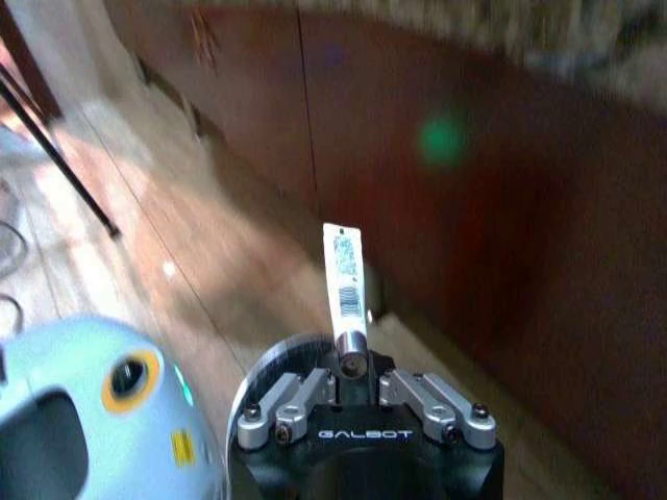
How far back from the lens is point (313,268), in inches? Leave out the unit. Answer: 36.9
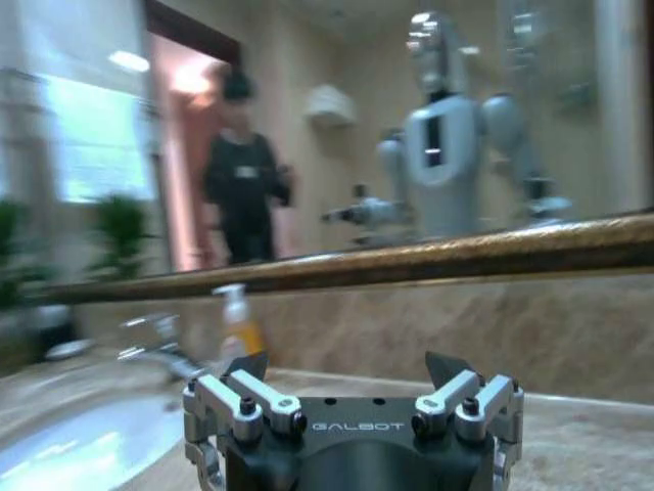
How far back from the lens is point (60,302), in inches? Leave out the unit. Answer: 49.5
